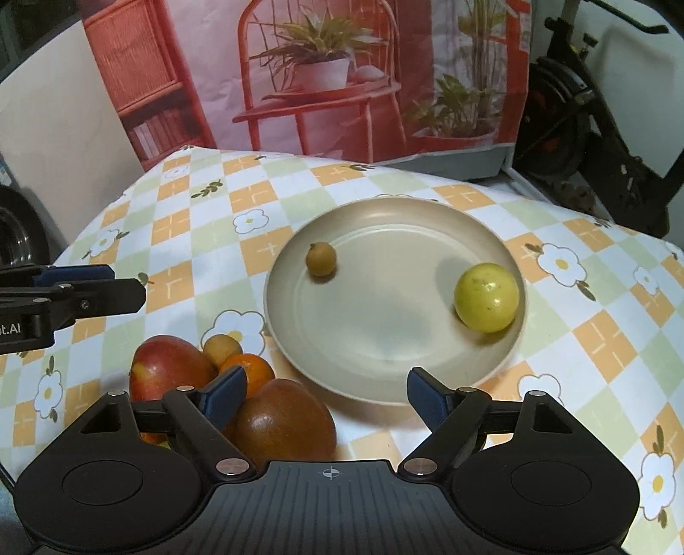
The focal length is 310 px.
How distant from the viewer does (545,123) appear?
0.826 metres

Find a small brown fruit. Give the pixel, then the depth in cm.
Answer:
(321, 258), 25.4 cm

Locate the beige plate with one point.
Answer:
[385,376]

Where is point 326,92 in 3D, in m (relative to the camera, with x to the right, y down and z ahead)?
(0.000, -0.537, 0.705)

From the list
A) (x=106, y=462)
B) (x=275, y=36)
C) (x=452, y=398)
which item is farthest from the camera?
(x=275, y=36)

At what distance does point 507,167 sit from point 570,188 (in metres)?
0.287

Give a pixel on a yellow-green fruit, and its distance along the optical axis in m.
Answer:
(486, 297), 0.191 m

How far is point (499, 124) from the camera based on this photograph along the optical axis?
0.871 meters

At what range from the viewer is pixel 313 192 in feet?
1.175

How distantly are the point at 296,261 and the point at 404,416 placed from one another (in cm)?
15.2

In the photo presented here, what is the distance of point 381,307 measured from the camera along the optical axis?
240 mm

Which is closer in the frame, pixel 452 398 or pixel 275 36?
pixel 452 398

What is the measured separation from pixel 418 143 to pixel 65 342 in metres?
1.009

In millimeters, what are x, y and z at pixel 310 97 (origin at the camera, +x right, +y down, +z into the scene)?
(-44, -521, 707)

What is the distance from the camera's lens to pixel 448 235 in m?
0.267

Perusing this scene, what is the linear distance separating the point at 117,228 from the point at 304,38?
0.611 m

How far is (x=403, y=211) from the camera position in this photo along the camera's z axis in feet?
0.924

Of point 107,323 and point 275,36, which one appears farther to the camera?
point 275,36

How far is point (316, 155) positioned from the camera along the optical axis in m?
0.845

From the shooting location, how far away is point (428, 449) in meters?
0.062
